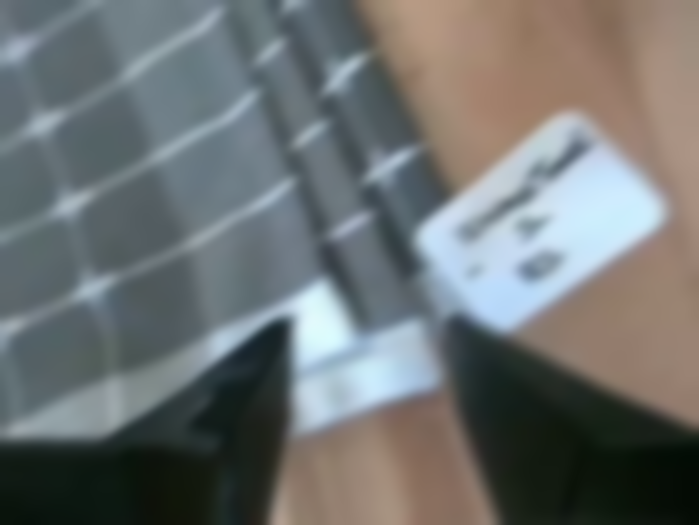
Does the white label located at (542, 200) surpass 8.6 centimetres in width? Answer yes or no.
No.
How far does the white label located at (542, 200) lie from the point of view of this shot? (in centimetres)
13.3 centimetres.
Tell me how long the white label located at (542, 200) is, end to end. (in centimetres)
6.0 centimetres.
